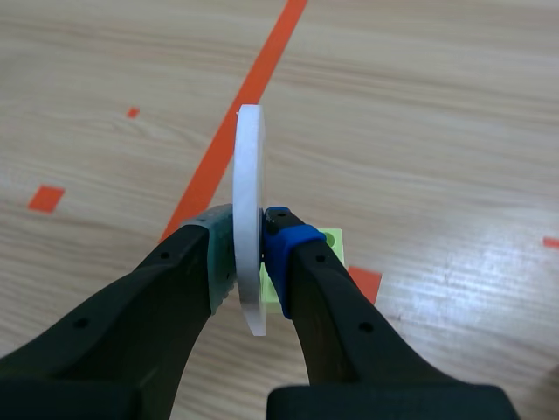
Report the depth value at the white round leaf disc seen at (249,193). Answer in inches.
About 3.6 inches.
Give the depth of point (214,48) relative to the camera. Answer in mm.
About 308 millimetres.
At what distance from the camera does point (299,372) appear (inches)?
About 6.7 inches.
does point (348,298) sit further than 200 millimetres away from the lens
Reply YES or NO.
NO.
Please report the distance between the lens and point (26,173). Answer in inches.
About 9.5 inches.
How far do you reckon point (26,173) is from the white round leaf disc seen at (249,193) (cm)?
About 23.2 centimetres.
